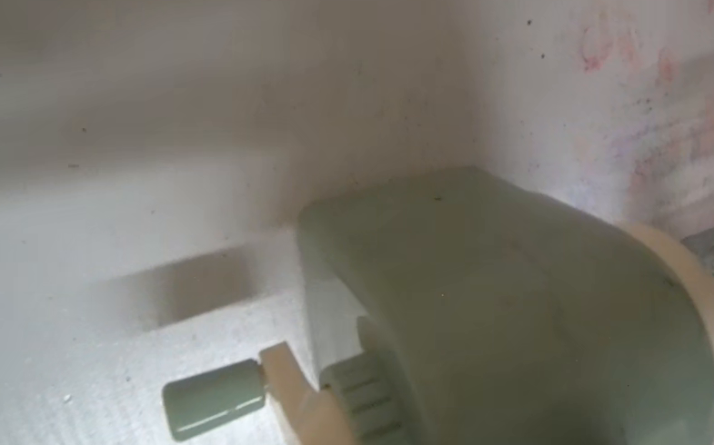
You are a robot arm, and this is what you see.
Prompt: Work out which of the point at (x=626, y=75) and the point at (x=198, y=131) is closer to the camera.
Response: the point at (x=198, y=131)

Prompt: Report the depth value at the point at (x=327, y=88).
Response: 14.4 centimetres

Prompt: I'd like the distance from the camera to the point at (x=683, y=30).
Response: 17.5 centimetres

